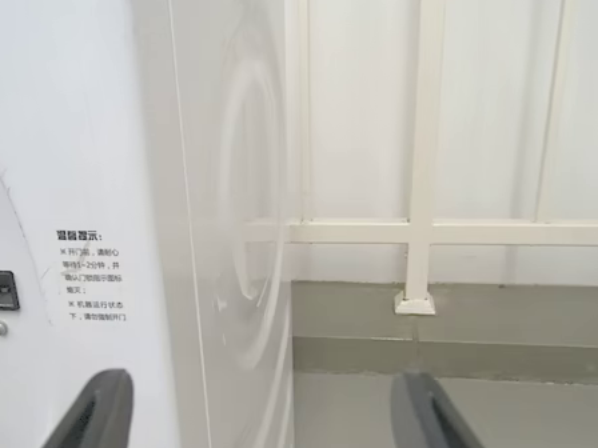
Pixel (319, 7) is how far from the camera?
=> 121.6 cm
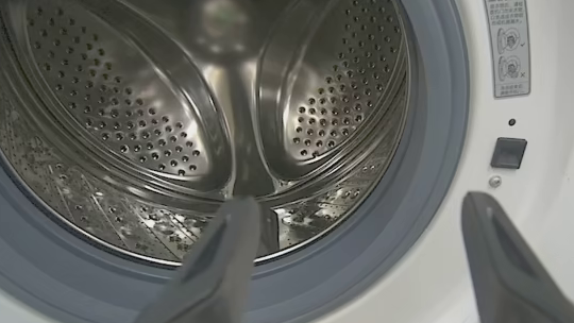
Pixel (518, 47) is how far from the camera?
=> 29.3 cm
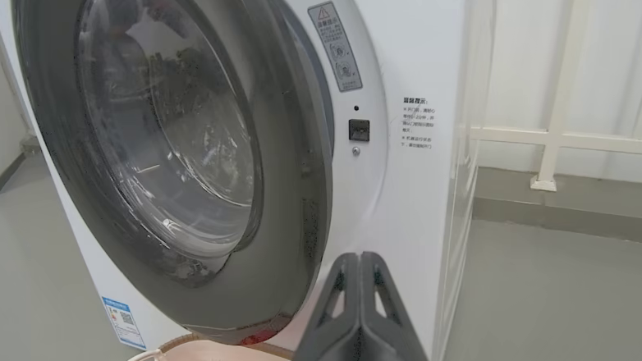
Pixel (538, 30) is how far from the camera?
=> 113.5 cm
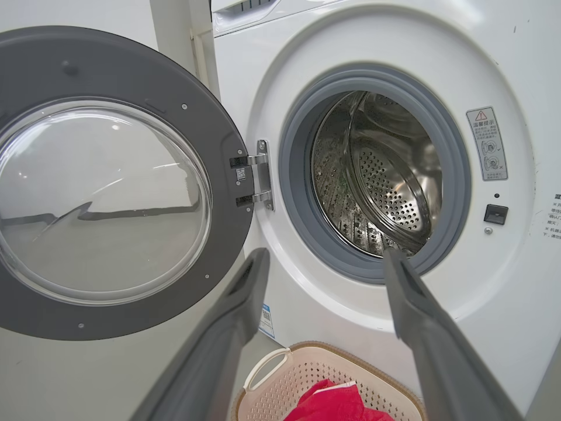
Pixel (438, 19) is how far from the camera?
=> 27.8 cm
